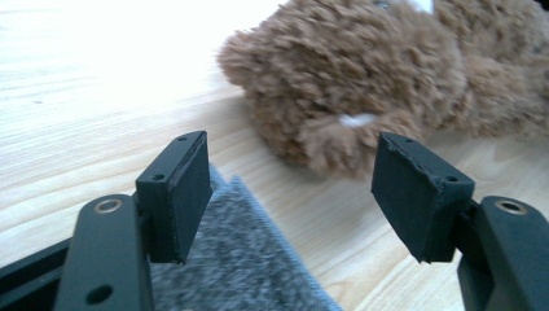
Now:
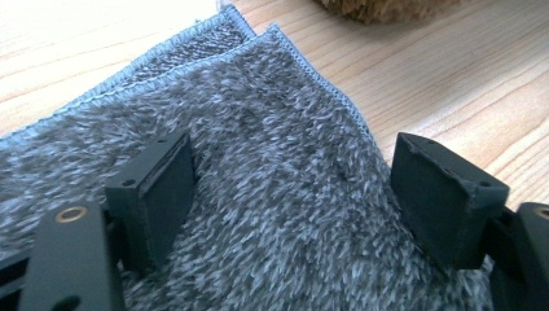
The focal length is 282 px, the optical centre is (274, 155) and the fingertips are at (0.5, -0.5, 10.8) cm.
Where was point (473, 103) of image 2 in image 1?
[372, 232]
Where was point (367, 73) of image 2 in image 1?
[302, 207]
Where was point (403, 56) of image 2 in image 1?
[327, 194]
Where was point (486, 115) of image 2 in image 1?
[379, 243]
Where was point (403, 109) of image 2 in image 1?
[325, 237]
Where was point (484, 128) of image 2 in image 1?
[378, 253]
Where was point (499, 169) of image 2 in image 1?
[386, 285]
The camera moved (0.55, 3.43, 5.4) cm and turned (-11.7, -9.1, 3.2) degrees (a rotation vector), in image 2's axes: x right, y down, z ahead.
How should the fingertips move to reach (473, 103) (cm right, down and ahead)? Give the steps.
Match in image 1: (372, 232)
Lens distortion: small
Without the rotation = (372, 232) rotated by (11.7, 9.1, -3.2) degrees = (424, 169)
Parallax in y = 169 − 103 = 66 px
Pixels from centre = 169 − 155 = 14 px
Depth = (focal length × move down − pixels from centre × move ahead) / parallax = (282 × 3.43 − 14 × 5.4) / 66 = (967.26 − 75.6) / 66 = 891.66 / 66 = 13.5 cm
Right of the camera = (x − centre x) × depth / focal length = (473 − 274) × 13.5 / 282 = 9.5 cm
Down from the camera = (y − centre y) × depth / focal length = (103 − 155) × 13.5 / 282 = -2.5 cm
From the fingertips = (right, down, depth) − fingertips = (9.5, -2.5, 13.5) − (0.5, -0.5, 10.8) = (9.0, -2.0, 2.7) cm
If I closed now, would that point be between the fingertips? no
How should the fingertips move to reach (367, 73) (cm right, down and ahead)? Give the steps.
Match in image 1: (302, 207)
Lens distortion: small
Without the rotation = (302, 207) rotated by (11.7, 9.1, -3.2) degrees = (349, 146)
Parallax in y = 146 − 73 = 73 px
Pixels from centre = 146 − 155 = -9 px
Depth = (focal length × move down − pixels from centre × move ahead) / parallax = (282 × 3.43 − (-9) × 5.4) / 73 = (967.26 − (-48.6)) / 73 = 1015.86 / 73 = 13.9 cm
Right of the camera = (x − centre x) × depth / focal length = (367 − 274) × 13.9 / 282 = 4.6 cm
Down from the camera = (y − centre y) × depth / focal length = (73 − 155) × 13.9 / 282 = -4.0 cm
From the fingertips = (right, down, depth) − fingertips = (4.6, -4.0, 13.9) − (0.5, -0.5, 10.8) = (4.1, -3.5, 3.1) cm
If I closed now, would that point be between the fingertips? no
